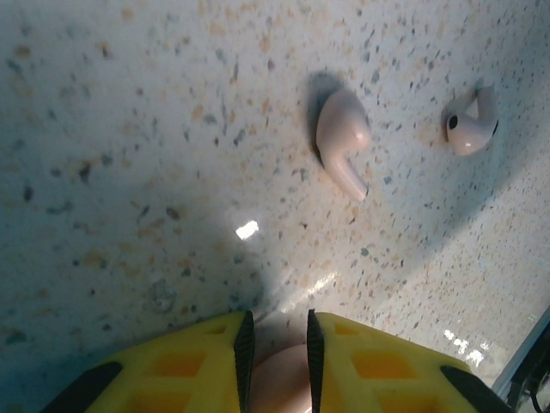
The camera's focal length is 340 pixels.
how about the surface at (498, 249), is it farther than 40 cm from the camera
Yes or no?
No
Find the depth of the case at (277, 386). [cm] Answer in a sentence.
The camera is 8.9 cm from the case at (277, 386).
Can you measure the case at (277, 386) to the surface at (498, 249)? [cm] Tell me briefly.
Straight line: 18.9 cm.
